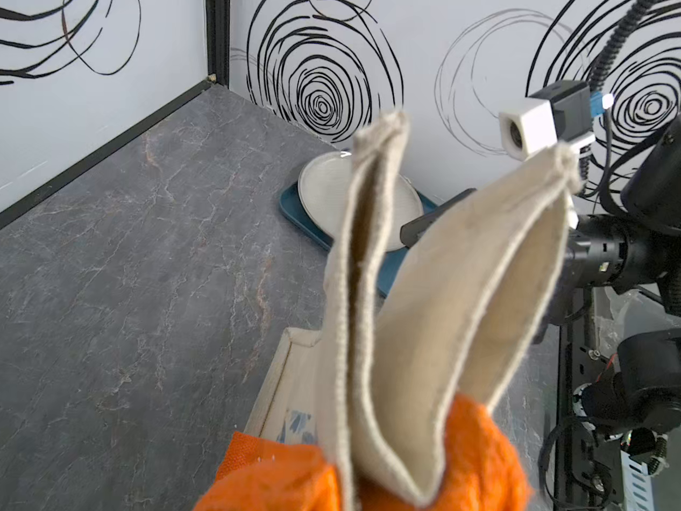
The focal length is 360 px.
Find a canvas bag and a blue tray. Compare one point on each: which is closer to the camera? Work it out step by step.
Canvas bag: pixel (335, 386), depth ≈ 6.0 cm
Blue tray: pixel (292, 209), depth ≈ 54.1 cm
Compare the depths: 6.0 < 54.1
Closer: canvas bag
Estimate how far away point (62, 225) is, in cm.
43.8
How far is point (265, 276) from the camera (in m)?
0.477
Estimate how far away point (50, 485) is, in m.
0.308
